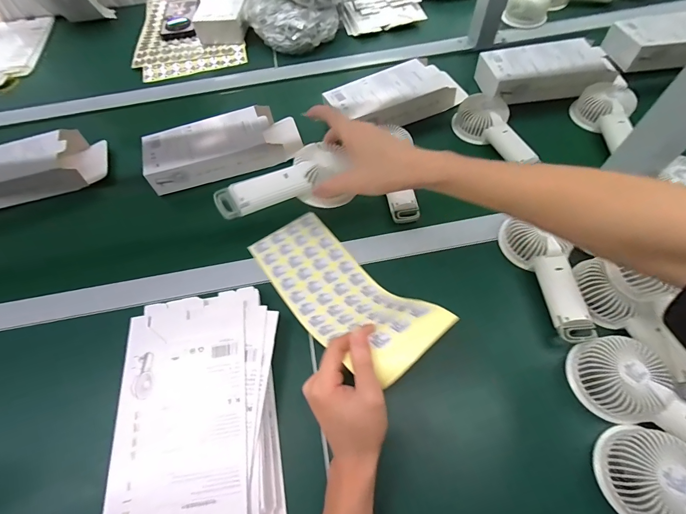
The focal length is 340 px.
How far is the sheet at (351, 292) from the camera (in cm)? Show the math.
Edge pixels: (257, 241), (420, 357)
Physical span: about 25.4 cm
Apparent span = sqrt((420 - 257)^2 + (357 - 241)^2) = 200 px
Distance = focal length * physical span / apparent span = 340 * 25.4 / 200 = 43.2 cm
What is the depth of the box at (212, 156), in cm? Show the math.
Edge pixels: (142, 170), (297, 127)
Physical span: about 26.8 cm
Apparent span = sqrt((297 - 142)^2 + (170 - 127)^2) = 161 px
Distance = focal length * physical span / apparent span = 340 * 26.8 / 161 = 56.6 cm
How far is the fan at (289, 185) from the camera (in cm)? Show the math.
Edge pixels: (221, 215), (344, 153)
Physical span: about 16.8 cm
Apparent span = sqrt((344 - 221)^2 + (215 - 153)^2) = 138 px
Distance = focal length * physical span / apparent span = 340 * 16.8 / 138 = 41.4 cm
